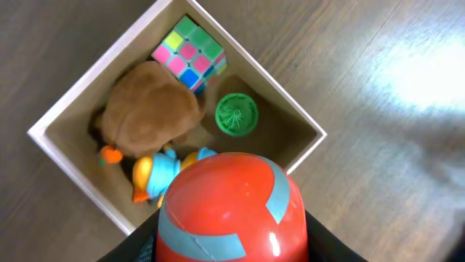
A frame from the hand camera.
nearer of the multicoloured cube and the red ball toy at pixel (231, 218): the red ball toy
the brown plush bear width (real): 3in
